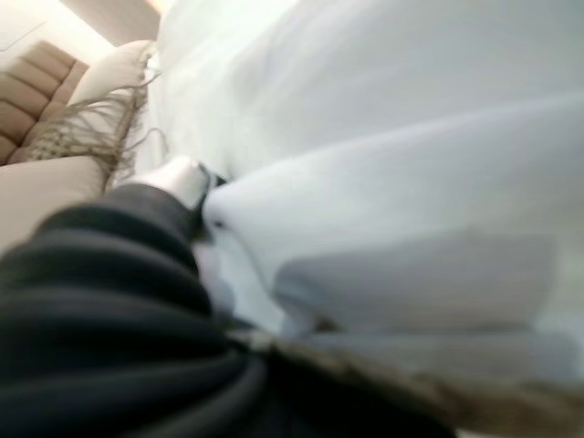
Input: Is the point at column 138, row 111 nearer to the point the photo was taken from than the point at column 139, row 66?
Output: yes
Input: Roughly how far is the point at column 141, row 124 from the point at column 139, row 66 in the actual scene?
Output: 56 centimetres
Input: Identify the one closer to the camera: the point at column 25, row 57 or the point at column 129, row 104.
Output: the point at column 129, row 104
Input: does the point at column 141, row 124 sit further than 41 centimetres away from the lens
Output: yes
